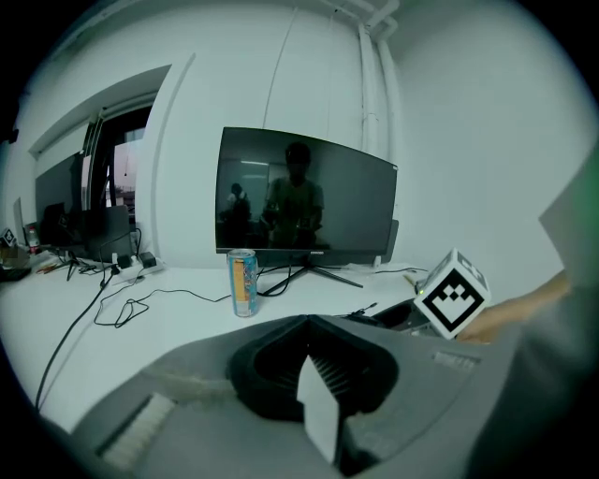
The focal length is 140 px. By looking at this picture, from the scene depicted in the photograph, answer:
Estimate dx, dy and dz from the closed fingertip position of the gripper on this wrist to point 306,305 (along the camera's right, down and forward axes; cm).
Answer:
(-0.1, 11.3, 23.9)

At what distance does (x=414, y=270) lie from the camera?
0.642 meters

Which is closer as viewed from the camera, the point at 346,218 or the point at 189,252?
the point at 346,218

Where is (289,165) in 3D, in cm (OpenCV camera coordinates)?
(-4.0, -21.6, 36.9)

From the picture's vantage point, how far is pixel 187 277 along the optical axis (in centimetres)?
39.2

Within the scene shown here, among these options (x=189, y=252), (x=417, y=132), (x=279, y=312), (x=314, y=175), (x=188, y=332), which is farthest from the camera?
(x=417, y=132)

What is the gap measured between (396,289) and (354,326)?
492 mm

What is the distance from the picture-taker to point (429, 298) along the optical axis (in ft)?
0.383

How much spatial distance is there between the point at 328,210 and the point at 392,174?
12.30 inches

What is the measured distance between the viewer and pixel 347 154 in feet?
1.318

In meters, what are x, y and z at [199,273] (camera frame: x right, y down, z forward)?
(-0.369, 0.115, 0.430)

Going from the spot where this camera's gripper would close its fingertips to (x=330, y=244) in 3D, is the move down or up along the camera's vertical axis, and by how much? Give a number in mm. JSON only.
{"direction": "up", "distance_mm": 43}

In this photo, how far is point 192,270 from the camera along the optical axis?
438 millimetres

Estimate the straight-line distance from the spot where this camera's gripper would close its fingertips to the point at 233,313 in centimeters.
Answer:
26.6

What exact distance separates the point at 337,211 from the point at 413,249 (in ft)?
2.397

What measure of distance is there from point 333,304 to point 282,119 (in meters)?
0.764

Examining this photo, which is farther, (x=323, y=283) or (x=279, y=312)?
(x=323, y=283)

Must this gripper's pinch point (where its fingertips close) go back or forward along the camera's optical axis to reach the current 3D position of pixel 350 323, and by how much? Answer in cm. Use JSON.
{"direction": "back", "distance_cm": 2.1}

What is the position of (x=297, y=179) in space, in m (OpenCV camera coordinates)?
(-0.019, -0.179, 0.384)

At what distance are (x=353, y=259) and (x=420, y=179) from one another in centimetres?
73.1

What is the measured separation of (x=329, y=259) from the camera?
1.975ft

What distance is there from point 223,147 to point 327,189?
0.322 m

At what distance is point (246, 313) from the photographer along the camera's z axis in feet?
0.886

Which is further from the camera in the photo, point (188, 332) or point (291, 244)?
point (291, 244)

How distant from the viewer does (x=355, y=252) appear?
1.605 ft

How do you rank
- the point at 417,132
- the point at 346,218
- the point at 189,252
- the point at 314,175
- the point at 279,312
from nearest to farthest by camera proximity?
the point at 279,312 → the point at 314,175 → the point at 346,218 → the point at 189,252 → the point at 417,132

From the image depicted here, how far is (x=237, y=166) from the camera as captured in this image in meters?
0.335
